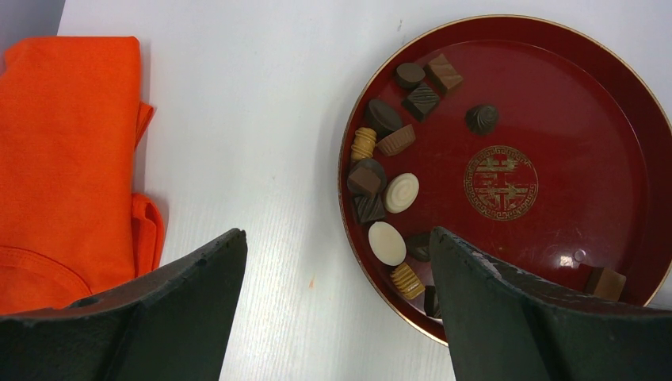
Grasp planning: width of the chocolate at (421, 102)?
0.028 m
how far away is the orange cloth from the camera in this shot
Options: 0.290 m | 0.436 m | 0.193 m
0.290 m
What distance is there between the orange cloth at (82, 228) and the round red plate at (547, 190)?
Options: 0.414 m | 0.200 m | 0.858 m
0.414 m
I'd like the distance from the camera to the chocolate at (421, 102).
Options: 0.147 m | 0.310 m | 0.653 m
0.310 m
